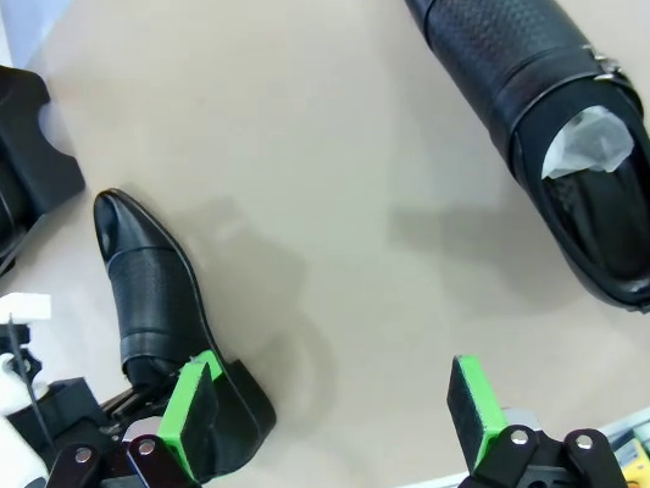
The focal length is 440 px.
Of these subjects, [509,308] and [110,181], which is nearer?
[509,308]

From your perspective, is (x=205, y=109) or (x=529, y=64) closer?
(x=529, y=64)

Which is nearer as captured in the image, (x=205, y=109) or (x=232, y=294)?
(x=205, y=109)

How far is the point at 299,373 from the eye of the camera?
372mm

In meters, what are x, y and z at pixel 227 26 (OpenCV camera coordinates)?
(-0.079, -0.175, 0.322)

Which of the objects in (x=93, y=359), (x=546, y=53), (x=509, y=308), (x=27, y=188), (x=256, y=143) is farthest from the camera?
(x=93, y=359)

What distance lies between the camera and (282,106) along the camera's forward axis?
0.322 m

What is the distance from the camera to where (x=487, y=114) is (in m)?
0.215

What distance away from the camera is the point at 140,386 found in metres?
0.316

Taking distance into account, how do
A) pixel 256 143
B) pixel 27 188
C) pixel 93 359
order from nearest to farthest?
pixel 256 143 < pixel 27 188 < pixel 93 359

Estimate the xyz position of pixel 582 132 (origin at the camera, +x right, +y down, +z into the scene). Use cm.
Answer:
(12.3, -5.3, 18.3)

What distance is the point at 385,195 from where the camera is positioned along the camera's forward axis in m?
0.308

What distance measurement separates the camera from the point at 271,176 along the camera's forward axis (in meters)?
0.339

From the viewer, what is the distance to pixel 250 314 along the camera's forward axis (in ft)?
1.235

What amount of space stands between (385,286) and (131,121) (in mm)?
276

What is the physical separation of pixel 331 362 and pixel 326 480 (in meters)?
0.138

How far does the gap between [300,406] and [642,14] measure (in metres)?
0.414

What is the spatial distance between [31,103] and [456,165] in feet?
1.418

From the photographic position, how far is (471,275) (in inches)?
11.74

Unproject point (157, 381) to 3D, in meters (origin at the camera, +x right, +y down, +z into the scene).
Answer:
(-0.130, 0.107, 0.318)

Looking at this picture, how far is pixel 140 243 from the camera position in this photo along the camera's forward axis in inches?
14.28

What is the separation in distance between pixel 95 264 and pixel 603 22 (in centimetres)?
51.4

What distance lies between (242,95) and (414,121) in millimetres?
137
